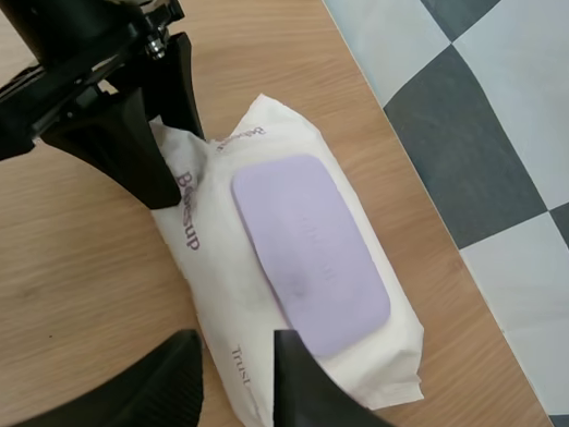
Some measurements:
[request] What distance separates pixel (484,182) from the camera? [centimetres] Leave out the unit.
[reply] 35.2
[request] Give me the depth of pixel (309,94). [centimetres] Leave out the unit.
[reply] 38.6
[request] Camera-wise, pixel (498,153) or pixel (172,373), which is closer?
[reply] pixel (172,373)
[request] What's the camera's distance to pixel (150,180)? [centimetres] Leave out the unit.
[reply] 22.3
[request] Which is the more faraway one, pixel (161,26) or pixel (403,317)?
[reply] pixel (403,317)
